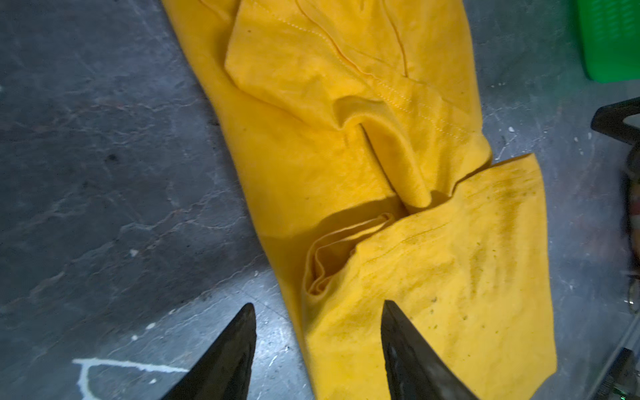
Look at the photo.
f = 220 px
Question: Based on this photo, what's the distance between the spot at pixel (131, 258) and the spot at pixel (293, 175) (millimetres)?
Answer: 85

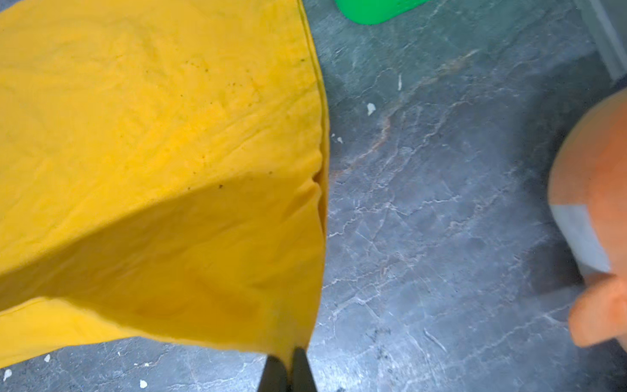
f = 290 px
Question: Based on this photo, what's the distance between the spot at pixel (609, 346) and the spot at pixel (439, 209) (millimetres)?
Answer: 151

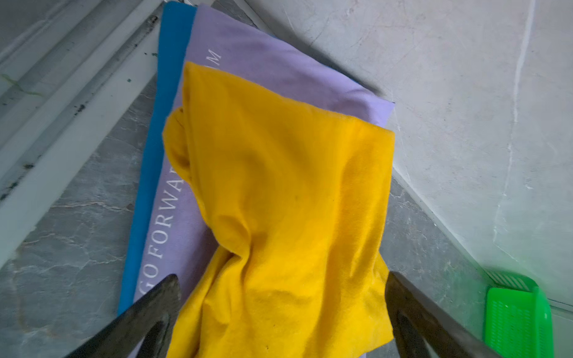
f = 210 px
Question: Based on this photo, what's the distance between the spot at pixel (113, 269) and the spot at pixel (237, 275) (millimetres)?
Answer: 94

